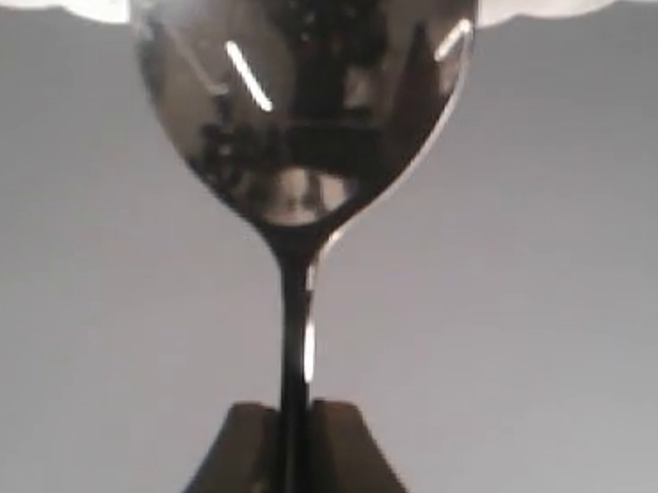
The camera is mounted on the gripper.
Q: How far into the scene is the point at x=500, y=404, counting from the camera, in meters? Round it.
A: 0.65 m.
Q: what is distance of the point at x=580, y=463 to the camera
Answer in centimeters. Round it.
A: 66 cm.
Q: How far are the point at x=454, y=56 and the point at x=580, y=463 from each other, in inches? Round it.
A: 24 in.
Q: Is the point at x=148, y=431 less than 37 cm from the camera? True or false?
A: False.
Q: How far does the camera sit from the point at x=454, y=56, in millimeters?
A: 111 mm.
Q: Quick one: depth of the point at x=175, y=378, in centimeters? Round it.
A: 65 cm.
